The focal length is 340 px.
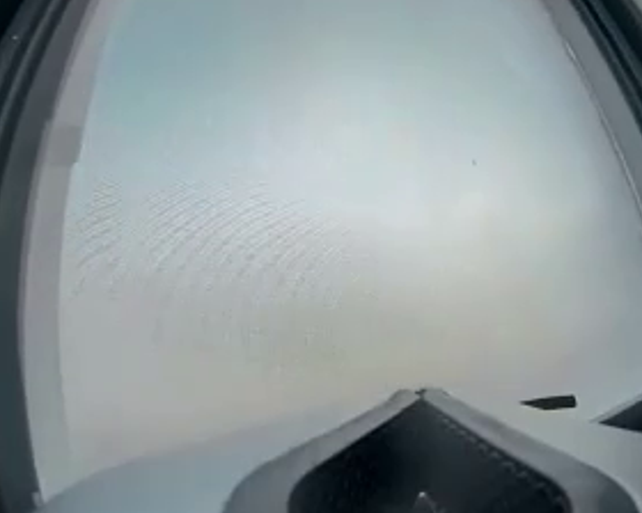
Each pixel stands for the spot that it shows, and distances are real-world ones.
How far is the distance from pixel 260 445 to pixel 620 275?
44.4 centimetres

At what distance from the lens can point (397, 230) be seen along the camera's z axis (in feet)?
1.096

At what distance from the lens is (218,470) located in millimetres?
270

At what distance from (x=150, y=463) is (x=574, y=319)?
1.427 feet

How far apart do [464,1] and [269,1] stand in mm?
316

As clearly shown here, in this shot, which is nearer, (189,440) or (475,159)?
(189,440)

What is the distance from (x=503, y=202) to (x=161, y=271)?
35.6 cm

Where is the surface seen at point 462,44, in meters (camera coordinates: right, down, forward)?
(0.190, -0.310, 0.418)

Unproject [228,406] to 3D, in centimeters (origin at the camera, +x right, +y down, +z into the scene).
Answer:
(-8.1, 12.4, 28.7)

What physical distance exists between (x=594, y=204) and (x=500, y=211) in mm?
157

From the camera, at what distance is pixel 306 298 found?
313 mm

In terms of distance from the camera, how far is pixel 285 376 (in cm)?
29.5

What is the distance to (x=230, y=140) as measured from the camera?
35.3 cm

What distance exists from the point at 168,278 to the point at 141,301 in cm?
3.2

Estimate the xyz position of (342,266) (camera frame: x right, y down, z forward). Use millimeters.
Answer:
(20, 10, 322)

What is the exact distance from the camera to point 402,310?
1.024 ft

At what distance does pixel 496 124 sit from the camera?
380 millimetres

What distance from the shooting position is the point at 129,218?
1.068 feet

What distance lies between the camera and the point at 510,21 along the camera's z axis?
446 millimetres

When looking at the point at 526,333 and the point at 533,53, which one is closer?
the point at 526,333

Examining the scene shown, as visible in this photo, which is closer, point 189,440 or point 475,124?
point 189,440
